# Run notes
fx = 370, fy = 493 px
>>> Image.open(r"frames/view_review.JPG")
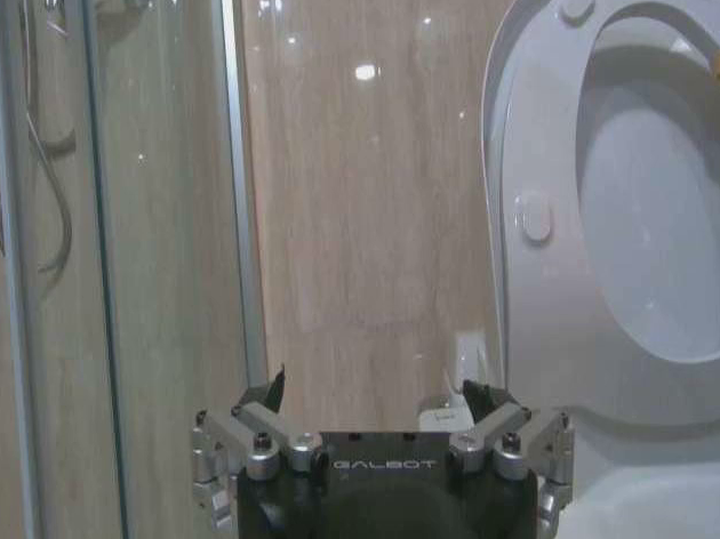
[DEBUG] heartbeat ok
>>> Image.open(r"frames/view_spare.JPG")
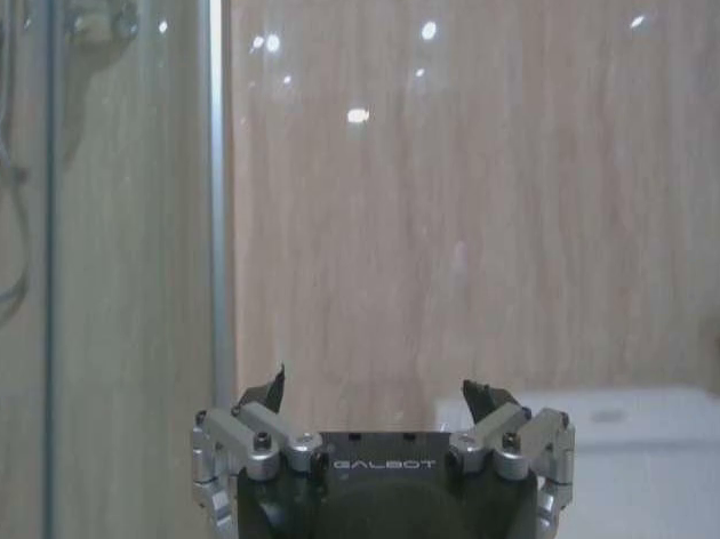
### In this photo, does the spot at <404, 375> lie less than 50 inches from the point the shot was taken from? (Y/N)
Y

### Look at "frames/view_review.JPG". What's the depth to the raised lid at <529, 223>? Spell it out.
fifteen inches

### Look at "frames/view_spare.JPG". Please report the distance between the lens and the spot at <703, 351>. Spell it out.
twenty-five inches

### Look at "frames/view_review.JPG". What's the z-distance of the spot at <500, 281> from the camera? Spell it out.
fifteen inches

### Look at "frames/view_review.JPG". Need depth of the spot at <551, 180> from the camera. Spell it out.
fifteen inches

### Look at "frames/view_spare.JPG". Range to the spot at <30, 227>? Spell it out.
thirty-one inches

